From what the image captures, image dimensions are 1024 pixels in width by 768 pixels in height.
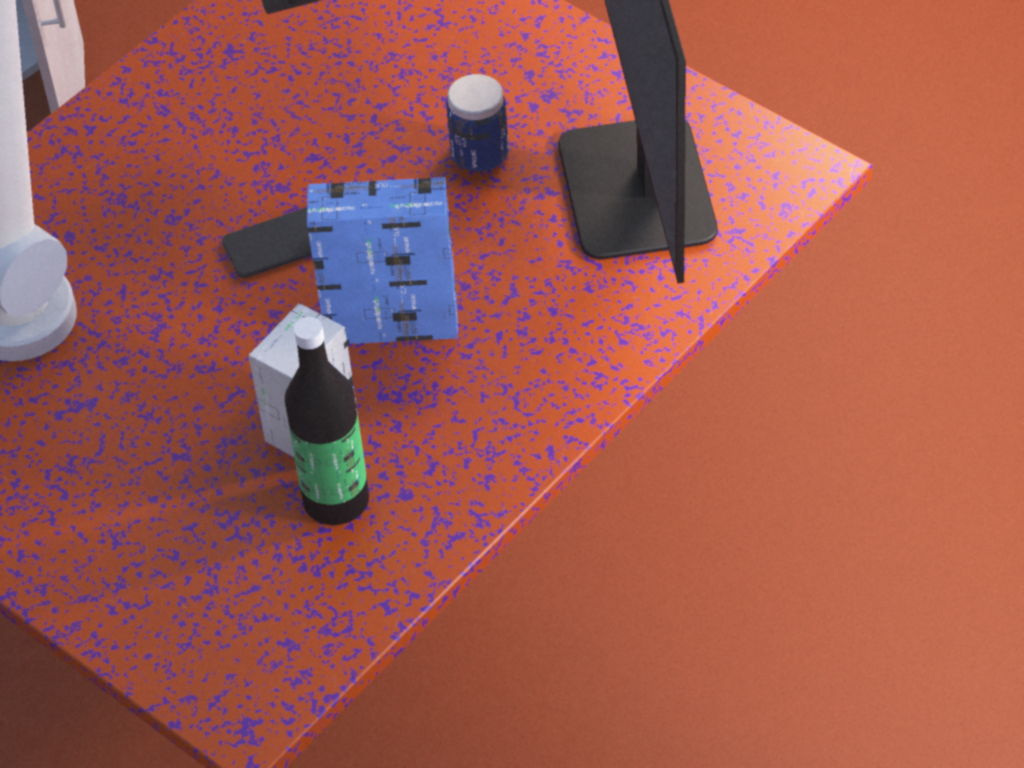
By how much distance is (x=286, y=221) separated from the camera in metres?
3.257

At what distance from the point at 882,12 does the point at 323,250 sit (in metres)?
1.658

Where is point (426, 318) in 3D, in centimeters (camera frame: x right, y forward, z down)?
(-10.1, 310.5, -7.7)

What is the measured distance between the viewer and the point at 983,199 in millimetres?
4092

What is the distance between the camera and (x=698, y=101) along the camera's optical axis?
132.52 inches

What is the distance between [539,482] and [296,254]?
460mm

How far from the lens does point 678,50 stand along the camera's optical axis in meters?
2.727

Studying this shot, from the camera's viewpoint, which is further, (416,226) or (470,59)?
(470,59)

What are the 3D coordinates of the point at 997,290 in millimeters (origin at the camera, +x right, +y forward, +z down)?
(734, 3974, -141)

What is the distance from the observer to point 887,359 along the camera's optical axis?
12.795 ft

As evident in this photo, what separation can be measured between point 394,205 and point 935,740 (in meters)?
1.095

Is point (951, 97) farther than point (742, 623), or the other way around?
point (951, 97)

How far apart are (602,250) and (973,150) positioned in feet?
3.806

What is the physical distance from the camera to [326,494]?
115.17 inches

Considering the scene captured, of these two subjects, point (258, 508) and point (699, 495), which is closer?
point (258, 508)

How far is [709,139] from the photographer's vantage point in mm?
3323

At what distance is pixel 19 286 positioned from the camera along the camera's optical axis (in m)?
3.057
